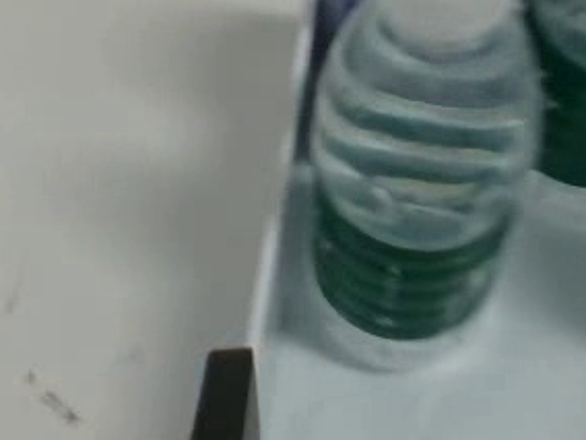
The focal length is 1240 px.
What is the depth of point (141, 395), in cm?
41.9
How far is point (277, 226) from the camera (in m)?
0.356
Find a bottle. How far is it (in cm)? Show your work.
Location: (430, 98)
Edges: (314, 127), (537, 127)
Size in pixels = 537 - 314 = 223 px
Physical size ≈ 5.7 cm
Distance = focal length * physical size / size in pixels = 1240 * 5.7 / 223 = 31.7 cm
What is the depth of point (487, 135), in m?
0.307
